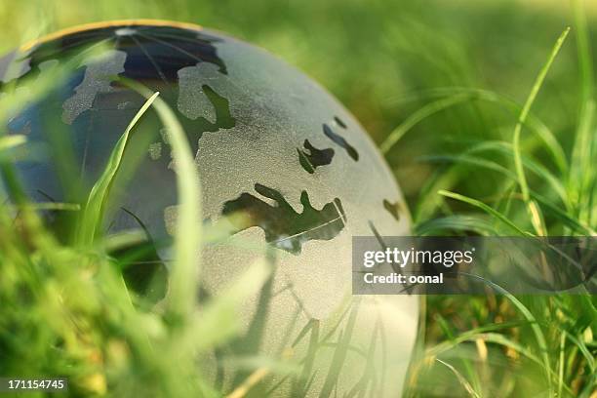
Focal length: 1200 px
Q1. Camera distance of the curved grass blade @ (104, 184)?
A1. 202 mm

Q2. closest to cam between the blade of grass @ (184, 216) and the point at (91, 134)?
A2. the blade of grass @ (184, 216)

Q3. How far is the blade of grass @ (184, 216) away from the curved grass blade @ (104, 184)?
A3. 26 mm

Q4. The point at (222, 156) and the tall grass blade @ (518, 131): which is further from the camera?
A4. the tall grass blade @ (518, 131)

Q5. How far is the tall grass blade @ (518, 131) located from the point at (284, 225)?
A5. 71 mm

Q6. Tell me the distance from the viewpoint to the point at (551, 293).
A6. 250 mm

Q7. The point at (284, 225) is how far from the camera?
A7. 220 mm

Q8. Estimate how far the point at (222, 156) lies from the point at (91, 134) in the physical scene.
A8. 24 mm

